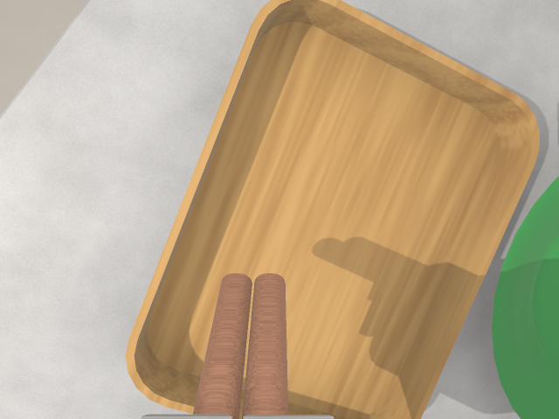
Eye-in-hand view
Q: Need to know if pixel x=508, y=374 is further from the camera than pixel x=139, y=348.
A: yes
Q: Is pixel x=329, y=97 nearer than 8 cm to the camera or not?
A: no
Q: Estimate the true distance between the tray located at x=340, y=212 and pixel x=329, y=97. [cm]
A: roughly 6.3 cm
Q: Could you work out the distance between pixel x=463, y=282 and pixel x=264, y=213? [cm]
A: roughly 11.6 cm
Q: Between pixel x=139, y=348 and pixel x=553, y=199, how far is it? [cm]
A: roughly 23.4 cm
Q: How much distance separates the camera from the tray located at x=340, y=212? [cm]
A: roughly 18.8 cm
Q: How far from the camera would you say pixel x=553, y=199 is? [cm]
A: roughly 18.9 cm
